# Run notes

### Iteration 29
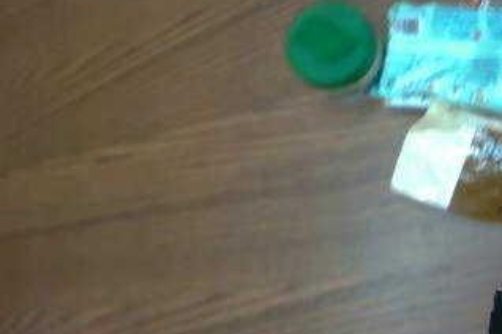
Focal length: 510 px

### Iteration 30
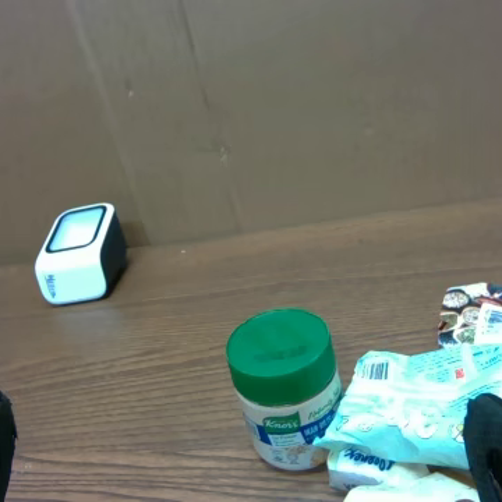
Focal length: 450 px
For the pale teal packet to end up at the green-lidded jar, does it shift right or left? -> left
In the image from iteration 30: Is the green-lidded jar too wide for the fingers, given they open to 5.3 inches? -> no
